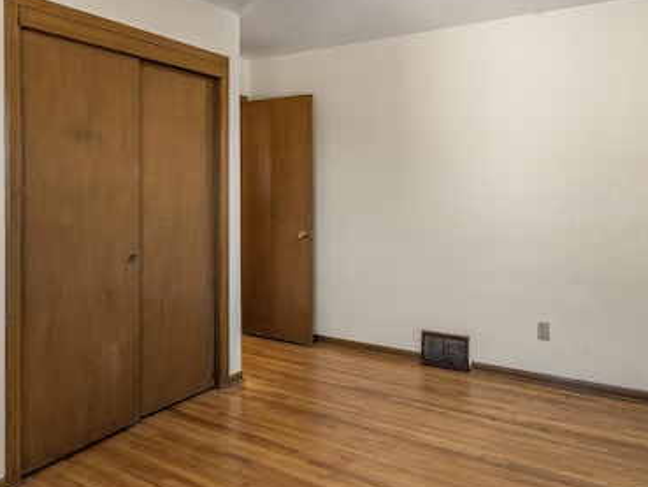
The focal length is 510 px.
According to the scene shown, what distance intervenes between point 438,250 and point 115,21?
2644 millimetres

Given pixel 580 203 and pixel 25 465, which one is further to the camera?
pixel 580 203

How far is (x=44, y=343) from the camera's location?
259 cm

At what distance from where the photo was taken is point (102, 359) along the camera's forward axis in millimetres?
2850

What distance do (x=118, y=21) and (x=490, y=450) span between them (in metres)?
2.99

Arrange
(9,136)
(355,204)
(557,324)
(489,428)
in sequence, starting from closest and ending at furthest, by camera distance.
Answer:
(9,136) < (489,428) < (557,324) < (355,204)

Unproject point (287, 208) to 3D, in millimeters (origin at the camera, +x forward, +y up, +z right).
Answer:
(4452, 325, -313)

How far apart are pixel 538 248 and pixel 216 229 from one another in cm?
221

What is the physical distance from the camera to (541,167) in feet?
11.1

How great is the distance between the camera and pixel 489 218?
362 centimetres

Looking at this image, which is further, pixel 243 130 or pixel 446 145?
pixel 243 130

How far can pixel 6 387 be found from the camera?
2.43 m

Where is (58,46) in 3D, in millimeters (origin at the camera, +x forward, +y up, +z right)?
(2489, 977, -1300)

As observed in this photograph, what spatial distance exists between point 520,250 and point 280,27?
2.41 meters

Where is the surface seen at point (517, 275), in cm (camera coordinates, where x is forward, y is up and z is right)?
(354, -21, 138)

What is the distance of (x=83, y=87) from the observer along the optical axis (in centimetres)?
261

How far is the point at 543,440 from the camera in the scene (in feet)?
8.95

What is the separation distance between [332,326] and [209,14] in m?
2.68

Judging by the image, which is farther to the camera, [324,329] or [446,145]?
[324,329]

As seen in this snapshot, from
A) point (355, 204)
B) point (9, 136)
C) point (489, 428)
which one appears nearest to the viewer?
point (9, 136)

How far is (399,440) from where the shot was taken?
9.14 ft

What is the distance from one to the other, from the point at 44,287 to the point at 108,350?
509mm

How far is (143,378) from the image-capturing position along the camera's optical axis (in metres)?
3.10
